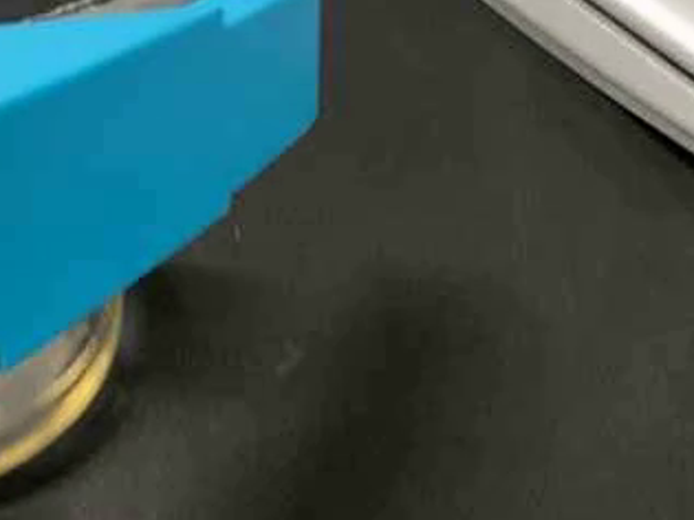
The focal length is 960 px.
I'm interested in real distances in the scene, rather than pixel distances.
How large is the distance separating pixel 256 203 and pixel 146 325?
0.048 metres

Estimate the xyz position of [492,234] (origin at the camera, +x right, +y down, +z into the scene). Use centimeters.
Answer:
(4.0, -0.7, 26.4)

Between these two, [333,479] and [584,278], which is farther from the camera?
[584,278]

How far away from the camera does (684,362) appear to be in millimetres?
246

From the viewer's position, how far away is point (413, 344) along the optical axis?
0.240 m

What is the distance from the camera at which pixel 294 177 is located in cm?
27.0

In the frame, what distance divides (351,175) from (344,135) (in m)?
0.016

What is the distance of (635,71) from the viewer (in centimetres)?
28.2

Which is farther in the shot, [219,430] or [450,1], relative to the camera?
[450,1]

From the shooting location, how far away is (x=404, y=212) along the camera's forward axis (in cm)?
26.6

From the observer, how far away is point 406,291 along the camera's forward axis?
0.820 feet

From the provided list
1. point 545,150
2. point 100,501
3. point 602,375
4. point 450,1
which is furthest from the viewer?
point 450,1

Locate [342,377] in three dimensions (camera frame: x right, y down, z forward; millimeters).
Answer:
(-1, 28, 233)

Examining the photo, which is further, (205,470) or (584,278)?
(584,278)

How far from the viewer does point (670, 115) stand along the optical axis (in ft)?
0.915

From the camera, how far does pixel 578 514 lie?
8.62 inches

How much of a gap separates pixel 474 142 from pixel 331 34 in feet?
0.209

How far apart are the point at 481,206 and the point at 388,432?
3.00 inches

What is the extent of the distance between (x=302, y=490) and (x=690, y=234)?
0.432 ft

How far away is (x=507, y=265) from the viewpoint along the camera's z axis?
259 millimetres

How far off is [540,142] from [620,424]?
9.2 cm

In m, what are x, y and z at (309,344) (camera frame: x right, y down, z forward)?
(-0.009, 0.021, 0.237)

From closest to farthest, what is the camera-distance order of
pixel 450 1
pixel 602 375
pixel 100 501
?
pixel 100 501
pixel 602 375
pixel 450 1
